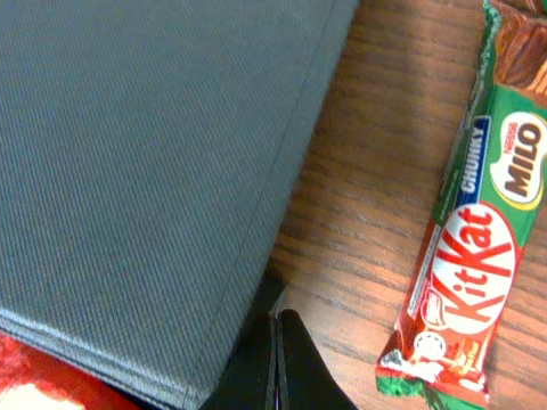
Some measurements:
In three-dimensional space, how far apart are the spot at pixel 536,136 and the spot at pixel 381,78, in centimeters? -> 5
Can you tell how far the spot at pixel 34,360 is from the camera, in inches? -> 6
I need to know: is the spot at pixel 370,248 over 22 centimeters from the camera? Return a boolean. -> false
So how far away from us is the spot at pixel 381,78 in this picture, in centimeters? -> 13
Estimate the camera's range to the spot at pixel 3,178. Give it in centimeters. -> 8
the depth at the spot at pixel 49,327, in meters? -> 0.07
